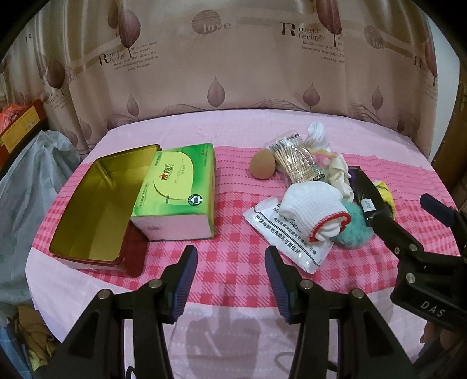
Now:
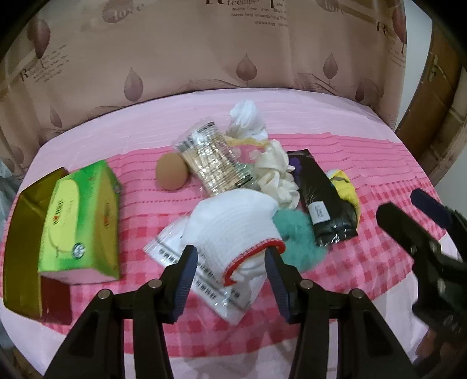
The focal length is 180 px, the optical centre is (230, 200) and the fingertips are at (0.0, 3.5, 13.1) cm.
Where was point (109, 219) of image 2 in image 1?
[213, 188]
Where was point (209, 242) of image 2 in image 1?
[302, 209]
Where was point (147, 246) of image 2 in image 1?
[244, 213]
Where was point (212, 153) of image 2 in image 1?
[297, 155]
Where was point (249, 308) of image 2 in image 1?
[320, 264]
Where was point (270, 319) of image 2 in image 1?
[332, 277]
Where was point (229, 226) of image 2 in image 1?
[316, 200]
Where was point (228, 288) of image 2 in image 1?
[309, 246]
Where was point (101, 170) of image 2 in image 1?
[211, 150]
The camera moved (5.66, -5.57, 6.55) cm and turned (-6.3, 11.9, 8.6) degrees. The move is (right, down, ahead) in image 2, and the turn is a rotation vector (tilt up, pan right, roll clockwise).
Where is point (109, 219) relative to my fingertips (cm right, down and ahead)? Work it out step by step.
In image 1: (213, 188)
Lens distortion: too large to triangulate
Depth ≈ 16.5 cm
Right of the camera ≈ -13.3 cm
Down from the camera ≈ 2.1 cm
From the fingertips = (right, down, depth) − fingertips = (-13.3, 2.1, 16.5) − (0.0, 3.5, 13.1) = (-13.3, -1.4, 3.4) cm
Between the fingers? no
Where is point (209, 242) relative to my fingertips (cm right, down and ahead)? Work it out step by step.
In image 1: (302, 209)
Lens distortion: small
Without the rotation = (302, 209) rotated by (6.3, -11.9, -8.6) degrees = (261, 182)
Disparity in y = 182 − 242 = -60 px
Pixels from centre = 182 − 200 = -18 px
Depth = (focal length × move down − pixels from centre × move ahead) / disparity = (180 × (-5.57) − (-18) × 6.55) / (-60) = (-1002.6 − (-117.9)) / (-60) = -884.7 / (-60) = 14.7 cm
Right of the camera = (x − centre x) × depth / focal length = (209 − 230) × 14.7 / 180 = -1.7 cm
Down from the camera = (y − centre y) × depth / focal length = (242 − 200) × 14.7 / 180 = 3.4 cm
From the fingertips = (right, down, depth) − fingertips = (-1.7, 3.4, 14.7) − (0.0, 3.5, 13.1) = (-1.7, -0.1, 1.6) cm
Between the fingers? no
